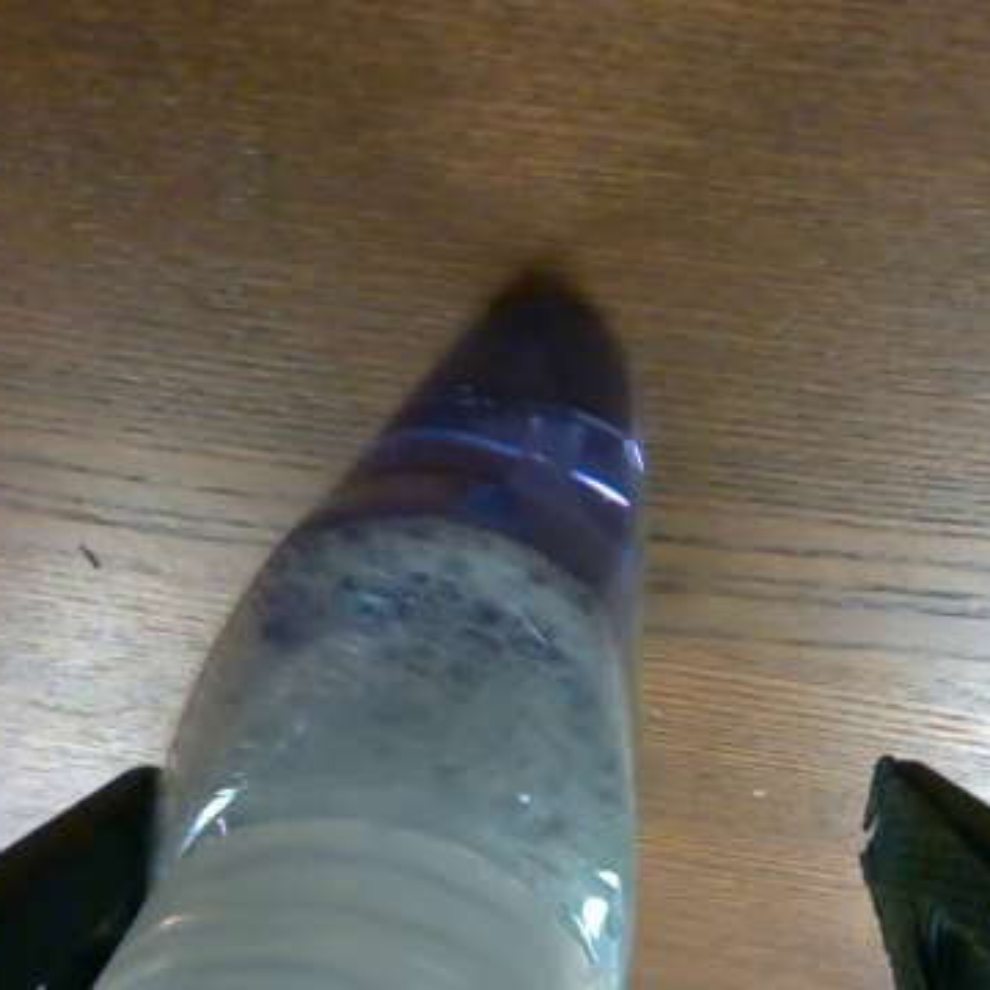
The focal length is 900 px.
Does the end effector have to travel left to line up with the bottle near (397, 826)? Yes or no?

Yes.

